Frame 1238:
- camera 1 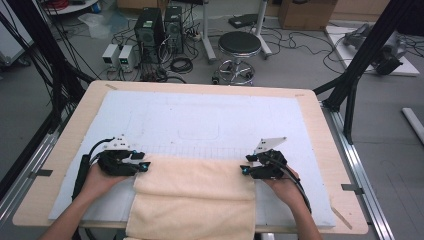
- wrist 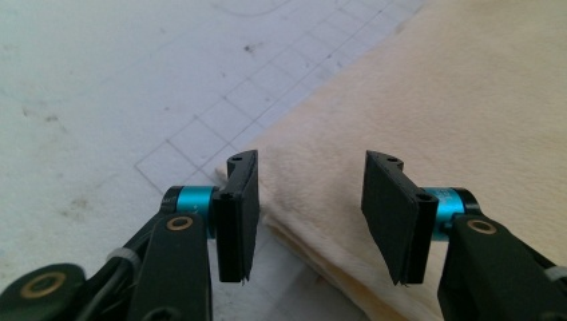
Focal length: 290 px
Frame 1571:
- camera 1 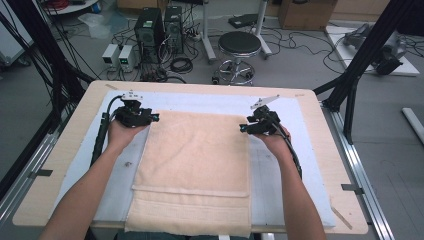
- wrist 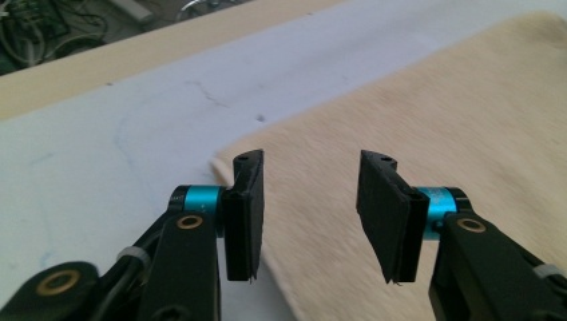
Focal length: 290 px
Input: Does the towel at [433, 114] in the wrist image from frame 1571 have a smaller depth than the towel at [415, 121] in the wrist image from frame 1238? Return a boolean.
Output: False
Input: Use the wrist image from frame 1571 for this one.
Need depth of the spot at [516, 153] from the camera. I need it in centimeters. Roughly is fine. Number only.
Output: 21
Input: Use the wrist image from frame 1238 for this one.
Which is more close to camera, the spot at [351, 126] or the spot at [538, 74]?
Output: spot at [351, 126]
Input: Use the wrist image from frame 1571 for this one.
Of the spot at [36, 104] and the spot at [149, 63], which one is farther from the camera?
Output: spot at [149, 63]
